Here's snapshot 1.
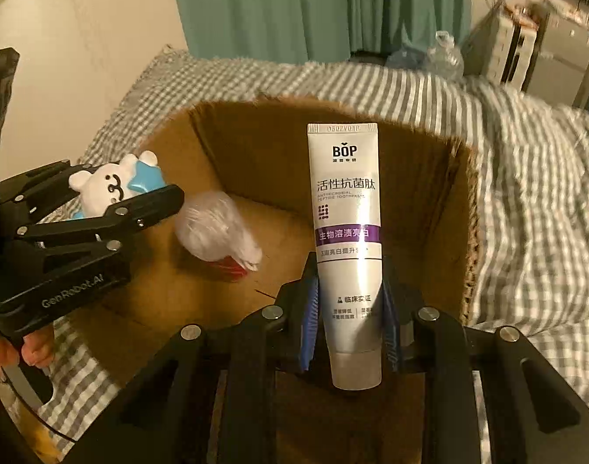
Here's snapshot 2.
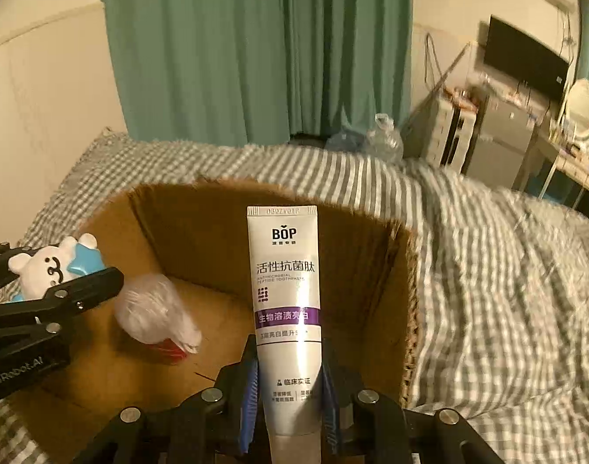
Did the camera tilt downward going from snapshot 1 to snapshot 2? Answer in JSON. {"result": "no"}
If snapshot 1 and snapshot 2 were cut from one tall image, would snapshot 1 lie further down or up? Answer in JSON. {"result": "down"}
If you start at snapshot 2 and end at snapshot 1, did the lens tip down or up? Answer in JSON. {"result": "down"}
